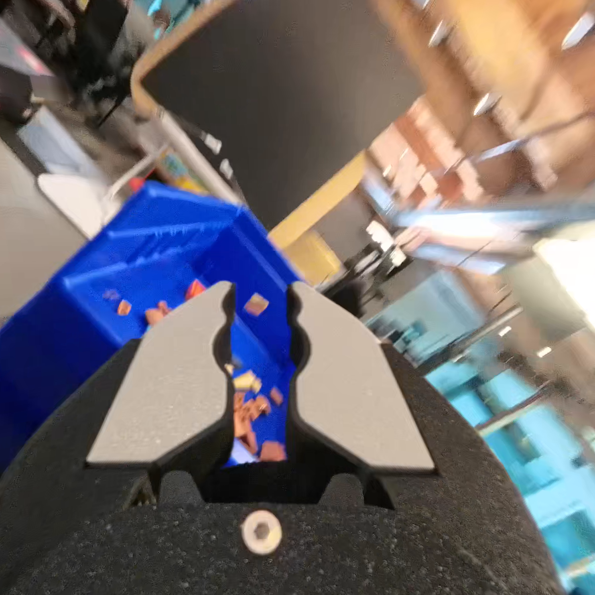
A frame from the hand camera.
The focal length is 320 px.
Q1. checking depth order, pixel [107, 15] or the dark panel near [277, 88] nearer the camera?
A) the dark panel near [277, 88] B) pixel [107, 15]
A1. A

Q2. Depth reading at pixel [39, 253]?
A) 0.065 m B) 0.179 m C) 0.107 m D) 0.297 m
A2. D

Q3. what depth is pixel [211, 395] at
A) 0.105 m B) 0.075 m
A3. B

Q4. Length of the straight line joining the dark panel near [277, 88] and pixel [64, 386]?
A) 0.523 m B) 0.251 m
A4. A

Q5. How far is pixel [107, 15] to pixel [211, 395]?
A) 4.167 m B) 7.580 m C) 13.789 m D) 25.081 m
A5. A

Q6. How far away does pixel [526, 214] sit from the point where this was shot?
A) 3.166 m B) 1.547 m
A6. A

